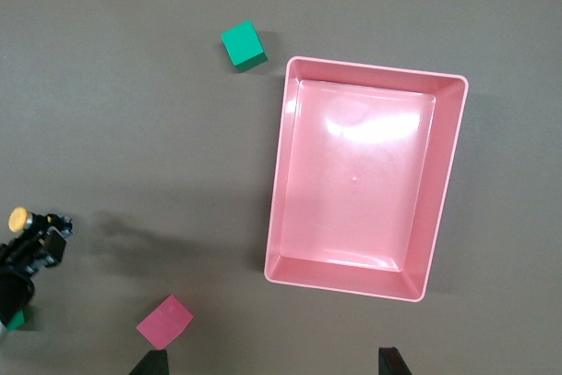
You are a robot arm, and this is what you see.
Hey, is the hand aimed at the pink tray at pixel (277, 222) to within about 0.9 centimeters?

no

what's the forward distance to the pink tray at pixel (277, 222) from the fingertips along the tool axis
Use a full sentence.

In the gripper's forward direction, the gap from the tips to the pink tray at pixel (277, 222) measures 41.4 centimeters.

